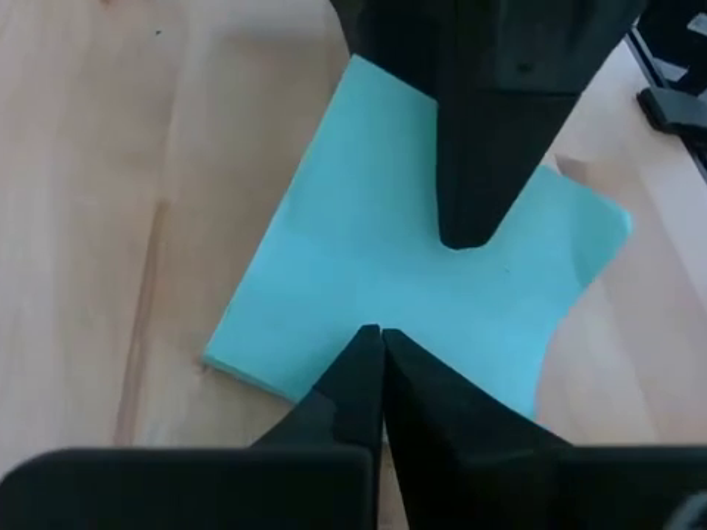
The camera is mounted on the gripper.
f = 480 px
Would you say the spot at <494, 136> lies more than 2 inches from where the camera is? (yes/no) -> Yes
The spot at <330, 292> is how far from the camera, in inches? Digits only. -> 4.3
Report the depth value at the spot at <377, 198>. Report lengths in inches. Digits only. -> 4.3
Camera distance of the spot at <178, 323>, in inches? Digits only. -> 4.3
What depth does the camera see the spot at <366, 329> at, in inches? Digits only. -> 4.2
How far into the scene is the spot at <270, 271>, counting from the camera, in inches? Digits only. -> 4.2
